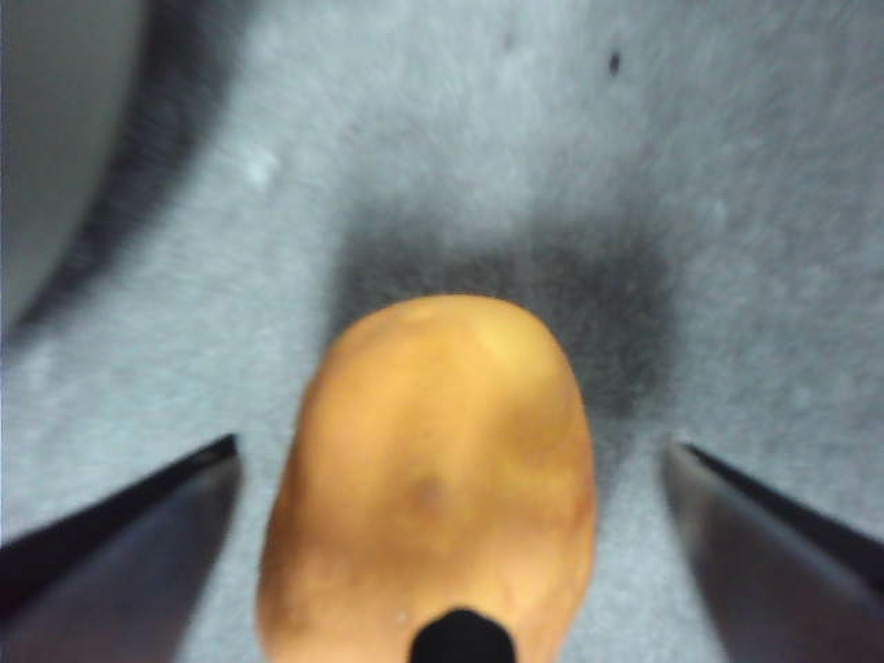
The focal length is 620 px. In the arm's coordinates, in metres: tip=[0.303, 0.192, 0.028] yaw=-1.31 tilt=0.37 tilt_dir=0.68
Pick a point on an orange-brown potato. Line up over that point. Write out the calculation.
Orange-brown potato: at (437, 491)
Spot straight below the gripper: (452, 449)
Error right in the picture ≈ 0.003 m
Error up in the picture ≈ 0.001 m
Picture right, in the arm's axes = (cos(yaw), sin(yaw)) = (cos(-1.31), sin(-1.31)) = (0.258, -0.966)
Picture up, in the arm's axes = (-sin(yaw), cos(yaw)) = (0.966, 0.258)
Move = error right · picture right + error up · picture up = 0.003 · (0.258, -0.966) + 0.001 · (0.966, 0.258) = (0.002, -0.003) m
Goal = tip + move = (0.303, 0.192) + (0.002, -0.003) = (0.305, 0.189) m
Length of the move = √(0.002² + (-0.003)²) = 0.004 m
Already lined up (within 0.02 m)? 0.004 < 0.02, so yes
